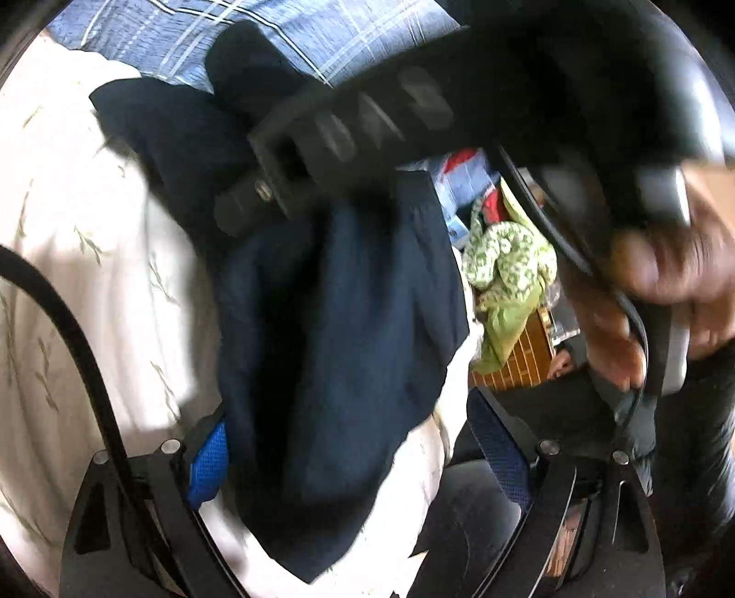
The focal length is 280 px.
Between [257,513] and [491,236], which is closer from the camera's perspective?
[257,513]

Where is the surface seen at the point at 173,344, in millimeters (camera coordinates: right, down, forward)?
(-77, 14, 97)

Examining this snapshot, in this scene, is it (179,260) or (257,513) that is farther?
(179,260)

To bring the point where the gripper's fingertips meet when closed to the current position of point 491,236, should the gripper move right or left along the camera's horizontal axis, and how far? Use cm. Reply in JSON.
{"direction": "right", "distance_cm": 40.7}

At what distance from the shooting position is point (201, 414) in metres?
0.096

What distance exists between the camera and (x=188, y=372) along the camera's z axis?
9.8 cm

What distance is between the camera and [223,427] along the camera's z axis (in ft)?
0.282

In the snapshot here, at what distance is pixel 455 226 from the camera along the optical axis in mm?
908

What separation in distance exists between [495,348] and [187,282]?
3.506ft

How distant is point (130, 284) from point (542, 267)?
1.063 m

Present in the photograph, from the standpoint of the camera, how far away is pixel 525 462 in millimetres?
66

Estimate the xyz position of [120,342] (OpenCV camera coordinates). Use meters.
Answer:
(-0.089, 0.012, 0.076)

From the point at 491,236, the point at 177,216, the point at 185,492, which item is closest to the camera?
the point at 185,492

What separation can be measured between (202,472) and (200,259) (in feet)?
0.329

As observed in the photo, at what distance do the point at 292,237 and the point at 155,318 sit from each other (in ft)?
0.219

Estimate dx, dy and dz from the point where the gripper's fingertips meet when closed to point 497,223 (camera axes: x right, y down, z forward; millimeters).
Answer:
(435, -311, 680)

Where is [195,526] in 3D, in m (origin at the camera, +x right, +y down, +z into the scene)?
(-0.039, 0.051, 0.043)

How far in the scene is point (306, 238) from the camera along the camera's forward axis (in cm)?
8.8

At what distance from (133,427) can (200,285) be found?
0.242 feet

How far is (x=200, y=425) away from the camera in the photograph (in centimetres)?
8.1

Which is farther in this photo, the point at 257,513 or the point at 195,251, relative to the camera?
the point at 195,251

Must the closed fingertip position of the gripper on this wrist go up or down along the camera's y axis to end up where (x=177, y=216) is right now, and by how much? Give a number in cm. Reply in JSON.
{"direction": "up", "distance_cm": 8.0}

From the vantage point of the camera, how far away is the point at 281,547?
0.076 m

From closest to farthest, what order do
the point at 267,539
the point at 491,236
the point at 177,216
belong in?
the point at 267,539
the point at 177,216
the point at 491,236

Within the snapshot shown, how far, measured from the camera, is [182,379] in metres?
0.094

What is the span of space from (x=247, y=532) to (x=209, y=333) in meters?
0.092

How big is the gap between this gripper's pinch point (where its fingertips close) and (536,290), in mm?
933
